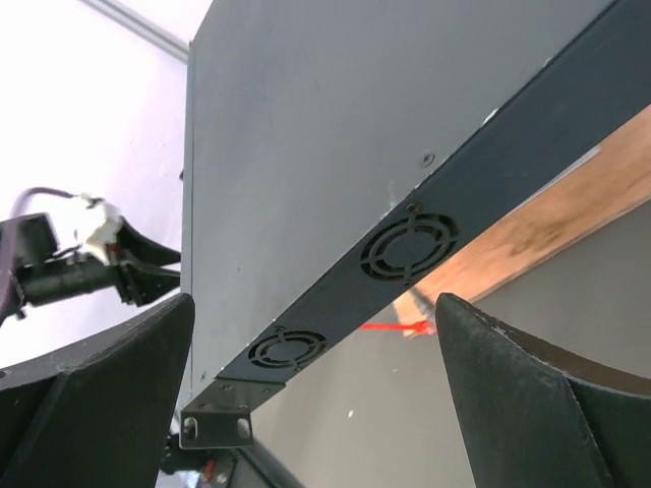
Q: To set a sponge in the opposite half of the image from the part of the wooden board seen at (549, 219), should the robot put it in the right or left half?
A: Left
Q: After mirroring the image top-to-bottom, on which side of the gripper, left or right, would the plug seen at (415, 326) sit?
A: Right
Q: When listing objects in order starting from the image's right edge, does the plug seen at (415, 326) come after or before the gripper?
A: Before
